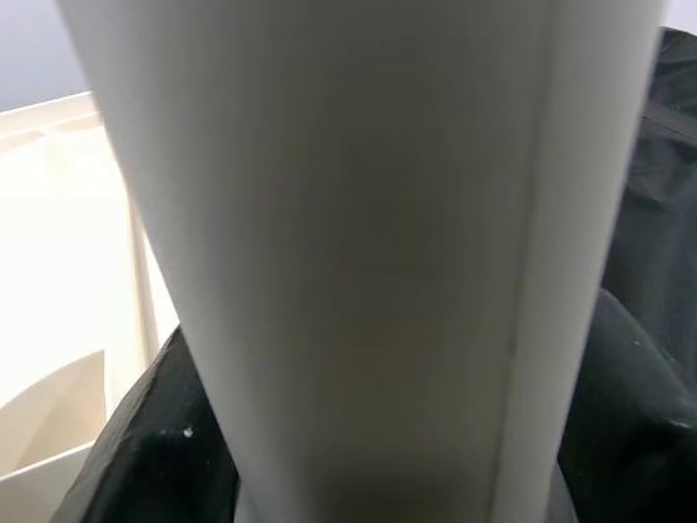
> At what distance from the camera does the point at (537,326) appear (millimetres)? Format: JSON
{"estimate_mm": 61}
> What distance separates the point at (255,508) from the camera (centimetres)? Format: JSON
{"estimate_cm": 7}
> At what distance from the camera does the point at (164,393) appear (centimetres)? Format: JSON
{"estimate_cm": 6}
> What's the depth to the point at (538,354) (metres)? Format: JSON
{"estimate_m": 0.06}
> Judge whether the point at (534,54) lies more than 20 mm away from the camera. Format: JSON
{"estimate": true}
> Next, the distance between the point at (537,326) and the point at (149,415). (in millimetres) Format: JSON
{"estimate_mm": 48}
